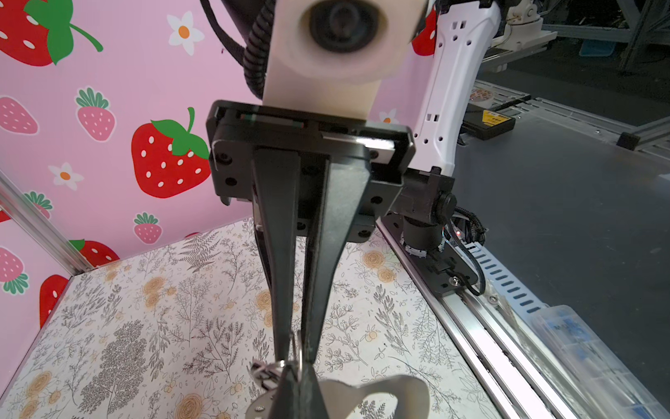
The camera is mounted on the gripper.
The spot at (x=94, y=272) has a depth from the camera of 60 centimetres.
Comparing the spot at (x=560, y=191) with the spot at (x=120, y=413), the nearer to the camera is the spot at (x=120, y=413).
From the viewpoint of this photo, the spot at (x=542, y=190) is 58 centimetres away.
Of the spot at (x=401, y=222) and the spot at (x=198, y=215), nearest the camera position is the spot at (x=401, y=222).
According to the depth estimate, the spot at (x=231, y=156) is 12 centimetres from the camera.
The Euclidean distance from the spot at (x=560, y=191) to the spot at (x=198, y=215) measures 77 centimetres.
